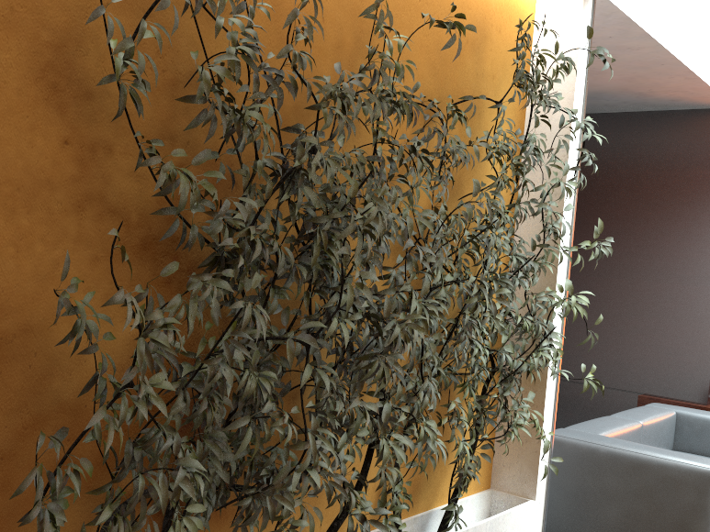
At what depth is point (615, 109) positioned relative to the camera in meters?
7.10

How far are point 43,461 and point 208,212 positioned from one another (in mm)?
795

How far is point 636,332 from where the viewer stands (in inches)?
276

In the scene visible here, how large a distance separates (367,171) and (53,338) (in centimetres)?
147

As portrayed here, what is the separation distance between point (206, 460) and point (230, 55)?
1.16m

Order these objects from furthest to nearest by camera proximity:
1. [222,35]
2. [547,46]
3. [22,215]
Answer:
[547,46], [222,35], [22,215]

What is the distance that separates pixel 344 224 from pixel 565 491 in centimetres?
260

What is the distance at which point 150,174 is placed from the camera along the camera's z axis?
233 centimetres

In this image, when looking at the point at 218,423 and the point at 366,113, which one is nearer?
the point at 218,423

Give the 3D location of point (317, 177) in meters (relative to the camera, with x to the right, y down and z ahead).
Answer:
(-0.11, -0.26, 2.43)

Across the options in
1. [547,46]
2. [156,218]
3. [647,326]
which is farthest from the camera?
[647,326]

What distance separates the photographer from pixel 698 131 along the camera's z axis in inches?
268

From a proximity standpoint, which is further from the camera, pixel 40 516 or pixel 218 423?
pixel 218 423

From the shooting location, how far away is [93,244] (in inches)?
86.3

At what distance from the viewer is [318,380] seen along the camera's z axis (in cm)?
231

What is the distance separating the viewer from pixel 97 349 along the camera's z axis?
72.1 inches

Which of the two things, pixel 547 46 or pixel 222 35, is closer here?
pixel 222 35

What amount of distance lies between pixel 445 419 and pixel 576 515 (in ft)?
5.61

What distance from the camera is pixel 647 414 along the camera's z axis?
5.49m

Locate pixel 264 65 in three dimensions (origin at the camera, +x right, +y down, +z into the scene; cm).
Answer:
(-27, -60, 245)

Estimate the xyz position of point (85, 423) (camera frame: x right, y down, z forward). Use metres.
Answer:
(-0.74, 0.44, 2.22)

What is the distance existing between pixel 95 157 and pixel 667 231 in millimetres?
5766

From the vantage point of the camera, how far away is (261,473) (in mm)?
2465
